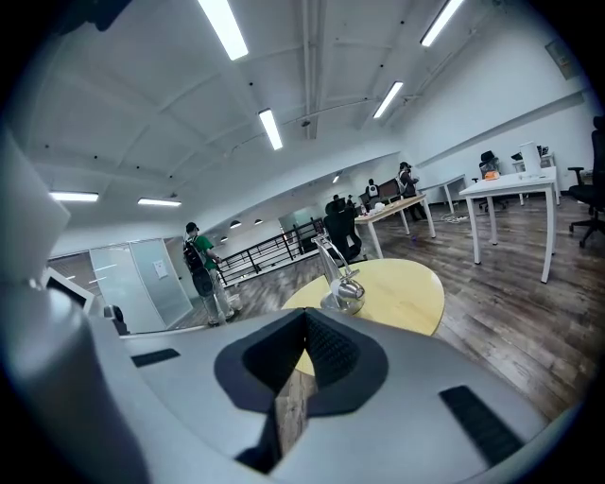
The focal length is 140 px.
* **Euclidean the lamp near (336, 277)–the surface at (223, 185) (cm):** 483
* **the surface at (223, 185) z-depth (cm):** 404
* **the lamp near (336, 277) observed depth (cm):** 44
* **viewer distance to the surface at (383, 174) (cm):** 486
